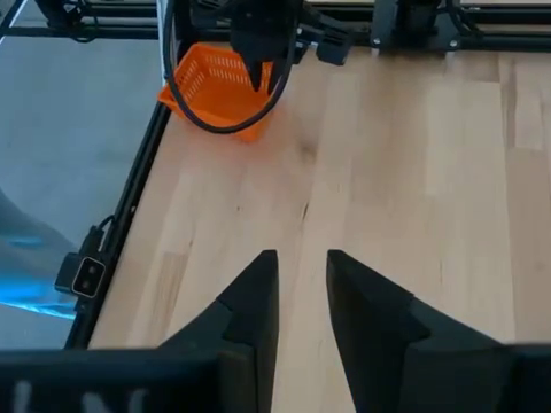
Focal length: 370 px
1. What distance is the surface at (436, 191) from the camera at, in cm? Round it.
46 cm.
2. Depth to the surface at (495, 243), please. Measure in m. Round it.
0.43 m.
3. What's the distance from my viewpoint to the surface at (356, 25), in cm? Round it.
57 cm.
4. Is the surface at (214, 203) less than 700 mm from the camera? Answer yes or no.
Yes.
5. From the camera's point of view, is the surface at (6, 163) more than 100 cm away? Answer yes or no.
Yes.
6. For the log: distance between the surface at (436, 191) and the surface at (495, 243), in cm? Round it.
9 cm.
